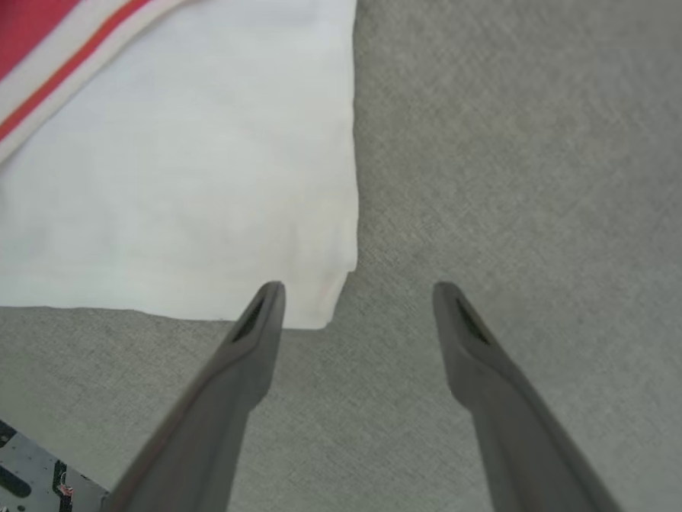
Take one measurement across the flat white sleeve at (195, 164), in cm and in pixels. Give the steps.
Real span ≈ 12.5 cm
Opposite edges: (2, 164), (354, 164)
Span in the image = 354 - 2 = 352 px
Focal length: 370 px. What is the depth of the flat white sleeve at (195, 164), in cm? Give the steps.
Depth = focal length · real span / span in the image = 370 · 12.5 / 352 = 13.1 cm
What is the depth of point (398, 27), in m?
0.126
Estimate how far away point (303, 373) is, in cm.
15.9
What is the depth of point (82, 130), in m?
0.125
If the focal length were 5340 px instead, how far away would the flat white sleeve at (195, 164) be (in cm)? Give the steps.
Depth = focal length · real span / span in the image = 5340 · 12.5 / 352 = 189.6 cm
